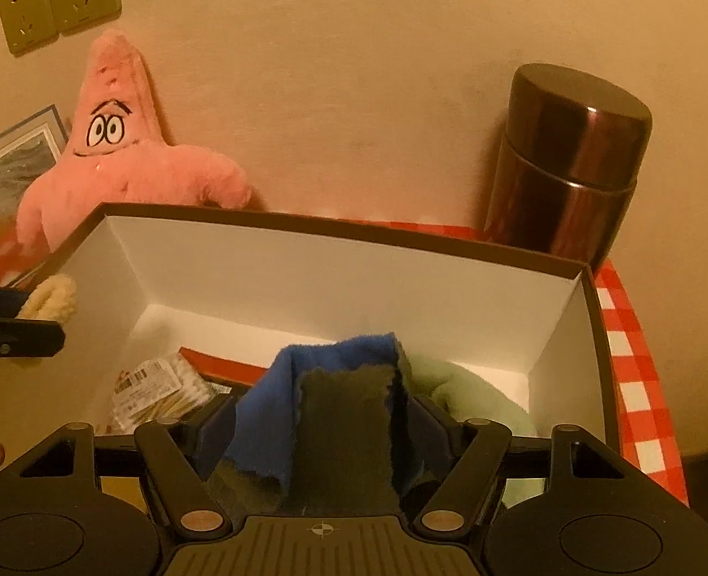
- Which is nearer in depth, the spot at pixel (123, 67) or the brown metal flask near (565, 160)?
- The brown metal flask near (565, 160) is closest.
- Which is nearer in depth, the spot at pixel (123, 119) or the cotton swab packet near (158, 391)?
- The cotton swab packet near (158, 391) is closest.
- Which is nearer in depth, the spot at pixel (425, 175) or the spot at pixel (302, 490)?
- The spot at pixel (302, 490) is closest.
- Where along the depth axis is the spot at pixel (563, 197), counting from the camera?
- It's about 256 mm away.
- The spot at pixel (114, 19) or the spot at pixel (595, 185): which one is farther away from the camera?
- The farther one is the spot at pixel (114, 19).
